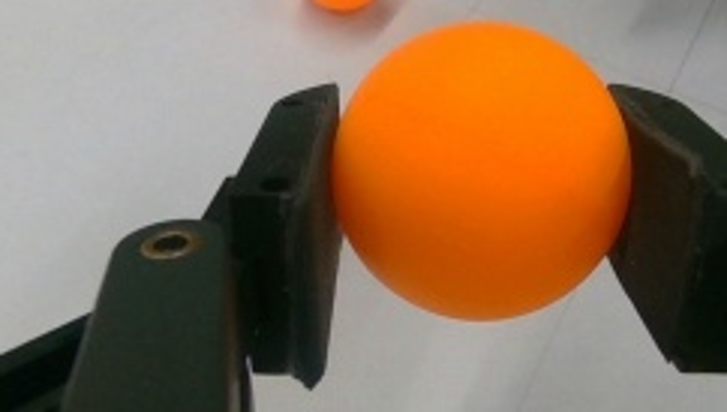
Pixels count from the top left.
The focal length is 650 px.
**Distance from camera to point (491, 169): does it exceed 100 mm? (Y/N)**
N

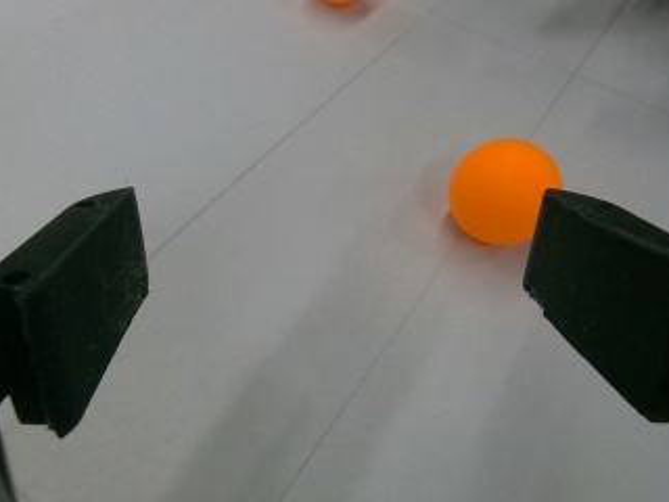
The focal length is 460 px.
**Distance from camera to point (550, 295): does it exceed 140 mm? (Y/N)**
N

